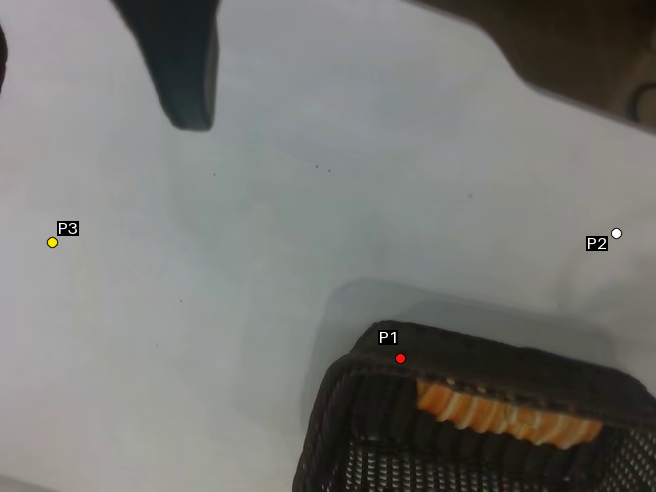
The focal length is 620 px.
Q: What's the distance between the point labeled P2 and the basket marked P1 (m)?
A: ~0.192 m
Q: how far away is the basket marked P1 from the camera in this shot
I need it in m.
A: ~0.433 m
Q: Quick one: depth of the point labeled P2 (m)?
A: ~0.473 m
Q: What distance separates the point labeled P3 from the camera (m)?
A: ~0.512 m
